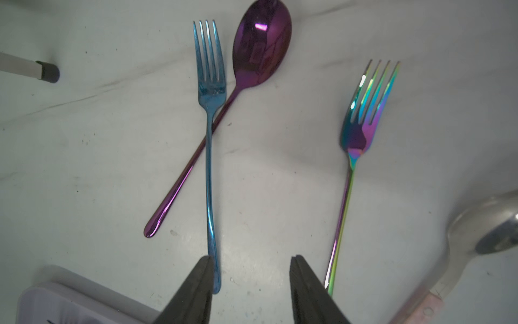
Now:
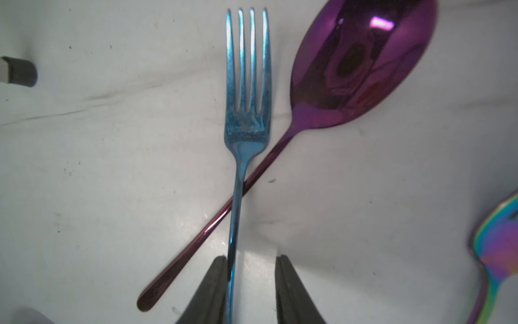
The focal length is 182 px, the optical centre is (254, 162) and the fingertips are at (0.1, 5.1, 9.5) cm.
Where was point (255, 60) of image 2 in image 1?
[212, 50]
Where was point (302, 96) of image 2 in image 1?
[239, 67]
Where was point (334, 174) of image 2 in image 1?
[264, 114]
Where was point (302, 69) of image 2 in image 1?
[235, 51]
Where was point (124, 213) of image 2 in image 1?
[130, 166]
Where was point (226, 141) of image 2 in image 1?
[199, 101]
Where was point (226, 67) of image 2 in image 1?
[196, 55]
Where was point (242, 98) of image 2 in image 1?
[207, 74]
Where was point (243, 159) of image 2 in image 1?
[211, 111]
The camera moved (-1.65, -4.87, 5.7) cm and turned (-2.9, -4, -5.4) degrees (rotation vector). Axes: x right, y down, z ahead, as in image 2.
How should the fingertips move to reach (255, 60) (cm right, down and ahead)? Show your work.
Same point in image 1: (212, 50)
Lens distortion: small, but non-square pixels can throw off triangulation
Depth by eye: about 8.6 cm
Right of the camera: about 0.1 cm
Down from the camera: about -4.5 cm
From the fingertips = (right, down, depth) - fingertips = (0.1, -4.5, 8.6) - (0.1, 5.1, 9.5) = (0.0, -9.6, -0.9) cm
Would the fingertips close on that exact spot? no
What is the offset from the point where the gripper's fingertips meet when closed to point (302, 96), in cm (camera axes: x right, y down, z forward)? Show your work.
Same point in image 1: (239, 67)
Lens distortion: small
Without the rotation = (239, 67) rotated by (2.9, 4, 5.4) degrees = (261, 55)
Disparity in x = 261 - 302 = -41 px
Pixels from centre = 261 - 254 = 7 px
Depth = (focal length * move right - pixels from centre * move ahead) / disparity = (182 * (-1.65) - 7 * 5.7) / (-41) = (-300.3 - 39.9) / (-41) = -340.2 / (-41) = 8.3 cm
Right of the camera: about 2.2 cm
Down from the camera: about -2.8 cm
From the fingertips = (right, down, depth) - fingertips = (2.2, -2.8, 8.3) - (0.1, 5.1, 9.5) = (2.1, -7.9, -1.2) cm
Would the fingertips close on that exact spot? no
